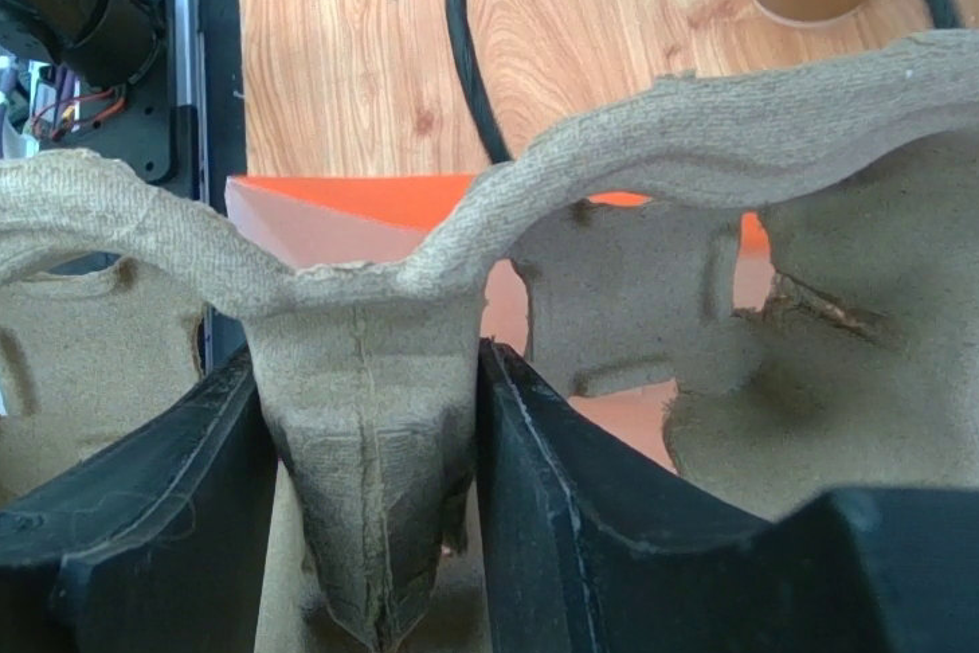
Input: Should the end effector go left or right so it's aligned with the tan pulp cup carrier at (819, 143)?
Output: Right.
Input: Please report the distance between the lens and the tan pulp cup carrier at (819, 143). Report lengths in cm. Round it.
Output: About 10 centimeters.
